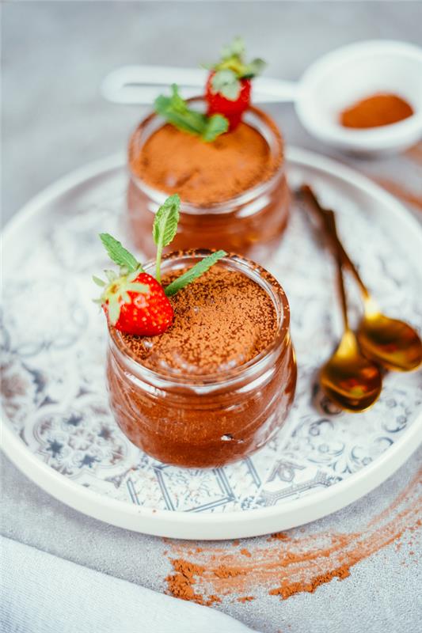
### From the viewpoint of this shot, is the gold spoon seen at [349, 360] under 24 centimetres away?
no

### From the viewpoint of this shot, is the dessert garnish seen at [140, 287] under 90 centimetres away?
yes

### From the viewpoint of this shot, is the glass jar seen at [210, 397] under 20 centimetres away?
no

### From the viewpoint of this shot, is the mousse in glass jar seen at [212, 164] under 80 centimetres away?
yes

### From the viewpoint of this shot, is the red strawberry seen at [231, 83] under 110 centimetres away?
yes

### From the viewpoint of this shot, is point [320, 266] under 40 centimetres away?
no

